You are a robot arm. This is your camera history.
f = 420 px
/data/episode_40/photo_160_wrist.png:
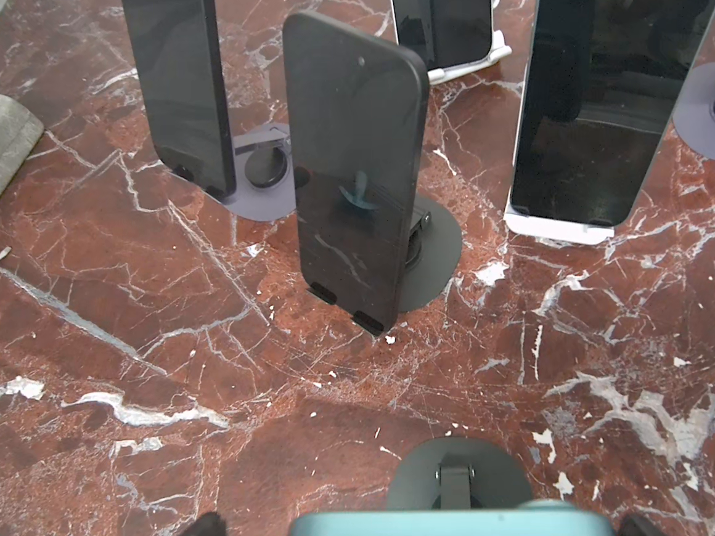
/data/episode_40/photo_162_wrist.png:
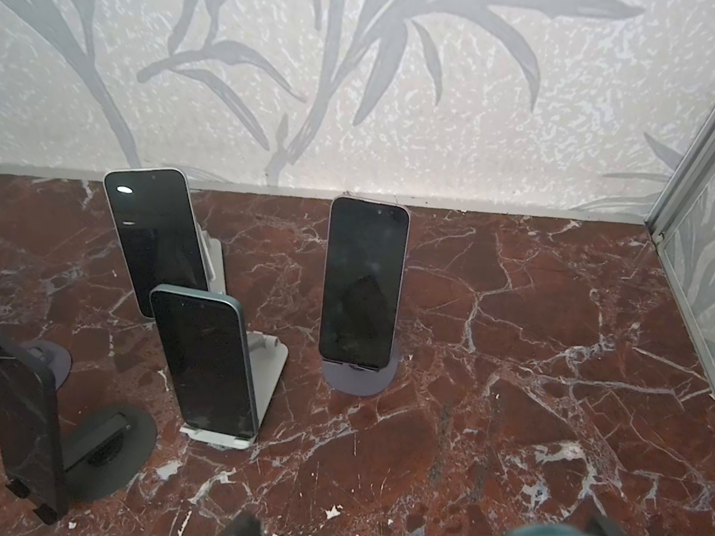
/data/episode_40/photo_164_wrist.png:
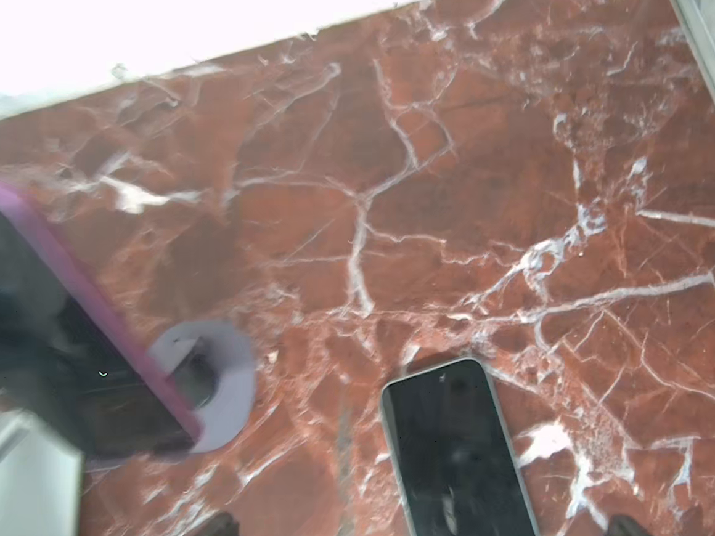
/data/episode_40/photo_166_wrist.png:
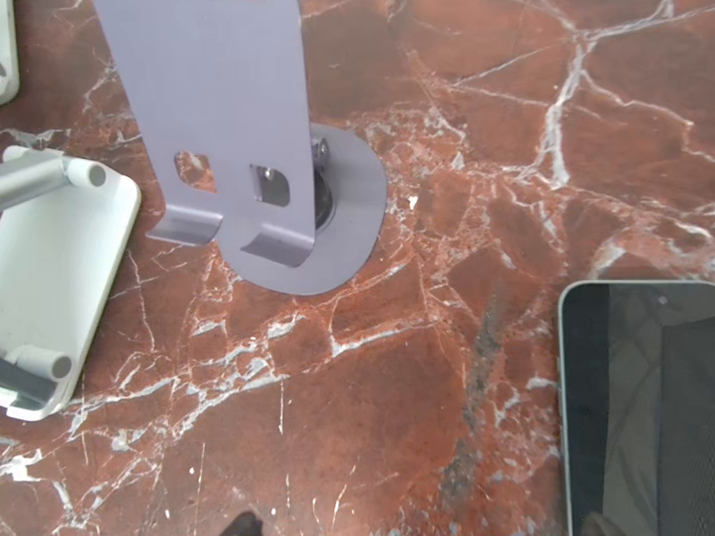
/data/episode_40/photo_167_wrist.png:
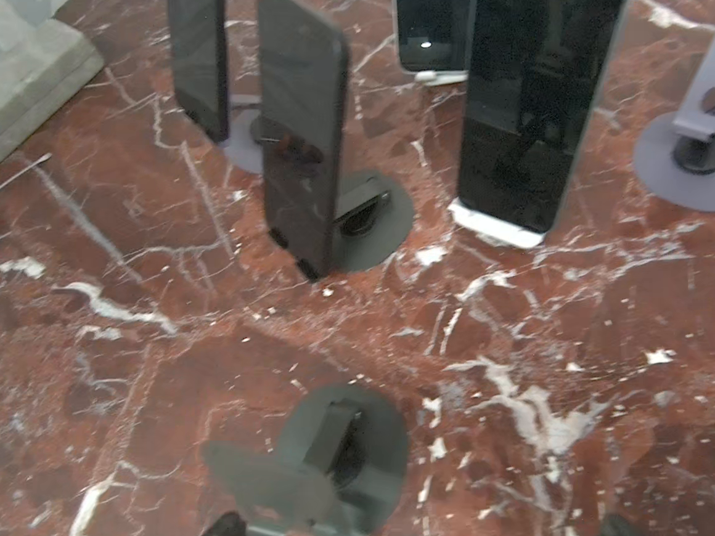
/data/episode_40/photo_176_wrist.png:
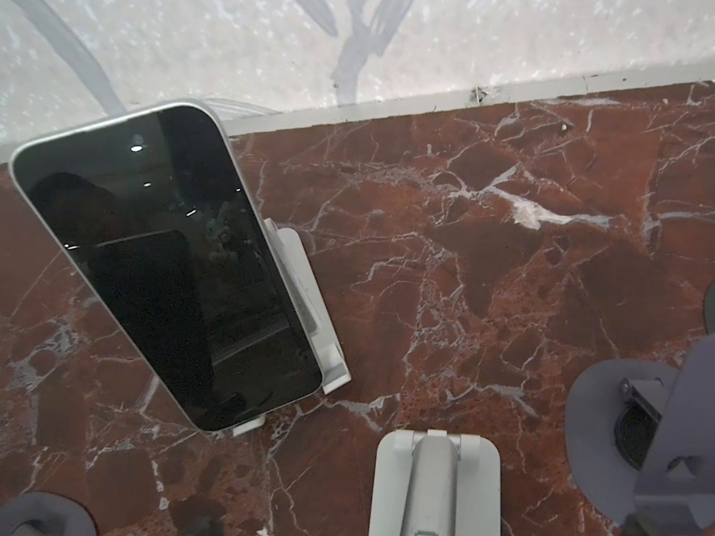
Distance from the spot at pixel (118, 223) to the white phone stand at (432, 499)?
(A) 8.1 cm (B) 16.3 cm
B
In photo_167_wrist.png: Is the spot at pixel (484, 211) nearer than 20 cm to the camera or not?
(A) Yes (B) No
B
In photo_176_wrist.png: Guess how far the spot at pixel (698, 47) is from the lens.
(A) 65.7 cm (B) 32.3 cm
B
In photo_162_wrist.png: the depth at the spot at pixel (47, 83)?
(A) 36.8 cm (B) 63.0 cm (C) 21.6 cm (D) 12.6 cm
B
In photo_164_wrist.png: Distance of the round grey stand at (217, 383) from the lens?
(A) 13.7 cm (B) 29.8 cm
B
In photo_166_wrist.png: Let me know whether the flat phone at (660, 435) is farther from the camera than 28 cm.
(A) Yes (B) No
B
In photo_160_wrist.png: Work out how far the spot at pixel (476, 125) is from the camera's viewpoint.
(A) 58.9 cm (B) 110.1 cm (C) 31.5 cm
C
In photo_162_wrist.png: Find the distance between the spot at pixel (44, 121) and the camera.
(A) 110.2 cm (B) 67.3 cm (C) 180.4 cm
B
